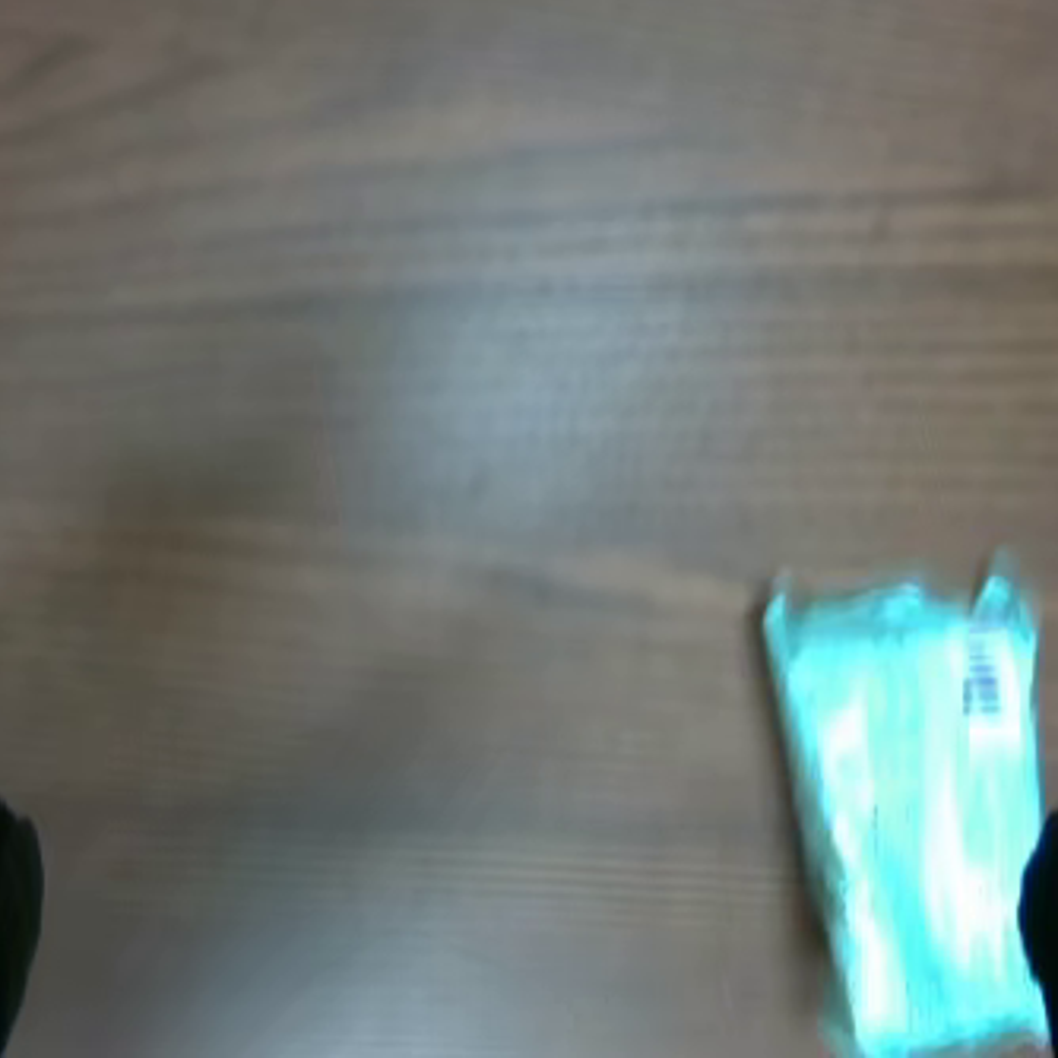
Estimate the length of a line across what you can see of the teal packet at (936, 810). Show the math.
True size ≈ 6.8 cm
Endpoints: (802, 826), (1041, 798)
Size in the image = √((1041 - 802)² + (826 - 798)²) = 241 px
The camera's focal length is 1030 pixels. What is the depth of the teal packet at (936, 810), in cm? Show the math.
Depth = focal length · true size / size in the image = 1030 · 6.8 / 241 = 29.1 cm
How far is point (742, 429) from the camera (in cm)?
29.2
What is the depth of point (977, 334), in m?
0.30
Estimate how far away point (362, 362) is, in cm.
27.5
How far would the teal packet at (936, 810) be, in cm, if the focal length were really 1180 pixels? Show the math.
Depth = focal length · true size / size in the image = 1180 · 6.8 / 241 = 33.3 cm
